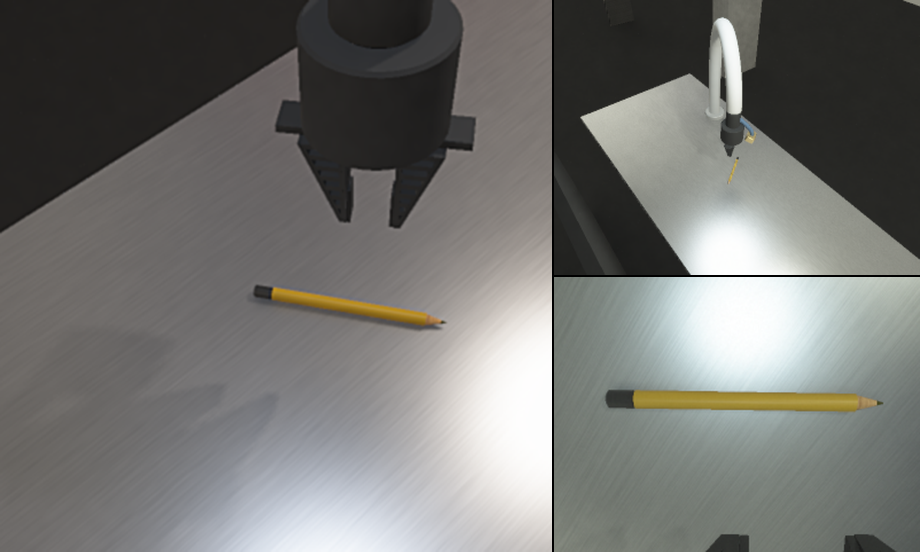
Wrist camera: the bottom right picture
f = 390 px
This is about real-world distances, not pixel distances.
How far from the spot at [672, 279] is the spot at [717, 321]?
2.8 centimetres

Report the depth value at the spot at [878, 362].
19.7 centimetres

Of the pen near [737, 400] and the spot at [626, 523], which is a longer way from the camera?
the spot at [626, 523]

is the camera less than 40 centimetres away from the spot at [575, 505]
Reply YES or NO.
YES

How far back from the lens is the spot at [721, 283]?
18.9 centimetres

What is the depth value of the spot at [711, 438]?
21.0 centimetres

